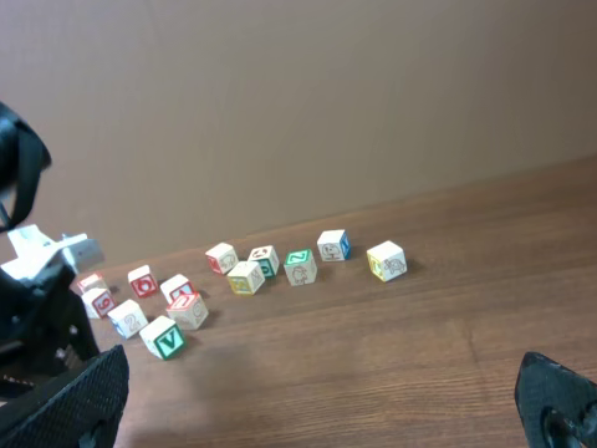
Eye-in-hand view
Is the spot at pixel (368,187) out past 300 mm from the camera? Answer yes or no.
Yes
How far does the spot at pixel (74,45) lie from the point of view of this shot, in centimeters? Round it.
56
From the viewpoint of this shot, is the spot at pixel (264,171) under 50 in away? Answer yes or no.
Yes
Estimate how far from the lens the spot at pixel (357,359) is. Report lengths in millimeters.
349
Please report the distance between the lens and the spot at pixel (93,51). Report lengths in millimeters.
561
